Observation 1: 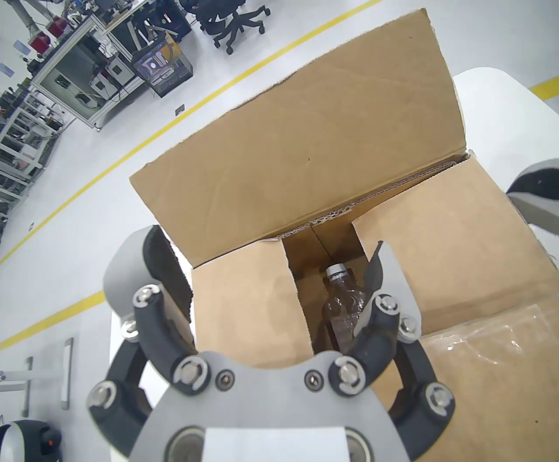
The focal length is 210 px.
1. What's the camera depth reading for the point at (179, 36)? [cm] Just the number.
270.8
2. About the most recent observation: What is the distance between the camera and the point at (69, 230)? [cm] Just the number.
204.1
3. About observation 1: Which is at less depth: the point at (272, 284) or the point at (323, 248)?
point at (272, 284)
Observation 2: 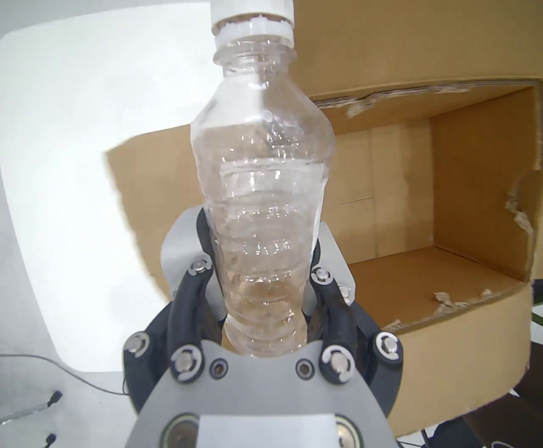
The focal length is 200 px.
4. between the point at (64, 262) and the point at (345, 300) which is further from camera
point at (64, 262)
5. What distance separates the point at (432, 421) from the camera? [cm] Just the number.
20.3
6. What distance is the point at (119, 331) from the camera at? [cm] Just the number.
35.5
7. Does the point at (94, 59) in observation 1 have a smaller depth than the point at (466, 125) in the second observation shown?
no
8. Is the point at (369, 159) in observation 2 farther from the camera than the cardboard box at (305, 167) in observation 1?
yes
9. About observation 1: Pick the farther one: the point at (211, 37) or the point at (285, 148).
point at (211, 37)
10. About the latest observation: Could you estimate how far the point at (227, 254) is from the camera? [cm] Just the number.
8.9
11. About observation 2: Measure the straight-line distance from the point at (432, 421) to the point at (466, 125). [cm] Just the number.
38.0
